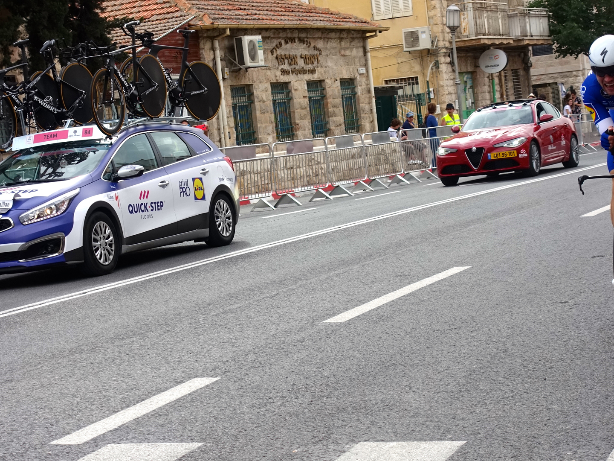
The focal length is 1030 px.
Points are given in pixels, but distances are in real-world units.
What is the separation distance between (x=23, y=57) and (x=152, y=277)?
606 centimetres

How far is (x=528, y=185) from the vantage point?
60.1ft

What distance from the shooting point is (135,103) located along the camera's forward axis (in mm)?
14101

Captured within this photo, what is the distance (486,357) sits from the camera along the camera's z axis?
18.8 feet

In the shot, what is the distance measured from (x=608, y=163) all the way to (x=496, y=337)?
1.32m

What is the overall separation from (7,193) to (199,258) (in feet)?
7.60

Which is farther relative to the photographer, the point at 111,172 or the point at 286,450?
the point at 111,172

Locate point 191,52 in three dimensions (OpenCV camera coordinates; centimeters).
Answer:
(-326, -501, 2911)

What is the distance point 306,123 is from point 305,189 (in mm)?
11678

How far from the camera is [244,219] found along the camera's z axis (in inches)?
699

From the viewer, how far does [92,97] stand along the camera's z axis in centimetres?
1279

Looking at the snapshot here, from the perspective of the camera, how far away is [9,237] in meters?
10.3

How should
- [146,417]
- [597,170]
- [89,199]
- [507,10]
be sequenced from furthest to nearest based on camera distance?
[507,10], [597,170], [89,199], [146,417]

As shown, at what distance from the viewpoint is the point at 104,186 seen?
11.1m

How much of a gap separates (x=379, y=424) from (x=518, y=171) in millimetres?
17160

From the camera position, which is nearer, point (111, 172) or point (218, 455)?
point (218, 455)

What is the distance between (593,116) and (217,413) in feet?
10.3

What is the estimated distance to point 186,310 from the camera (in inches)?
322

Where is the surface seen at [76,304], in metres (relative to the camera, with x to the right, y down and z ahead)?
(-2.00, 0.65, 9.00)

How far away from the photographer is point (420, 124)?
133ft

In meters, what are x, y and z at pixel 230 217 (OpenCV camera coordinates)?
(-1.00, -0.17, 13.44)

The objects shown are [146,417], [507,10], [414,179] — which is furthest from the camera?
[507,10]

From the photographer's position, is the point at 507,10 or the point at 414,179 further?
the point at 507,10
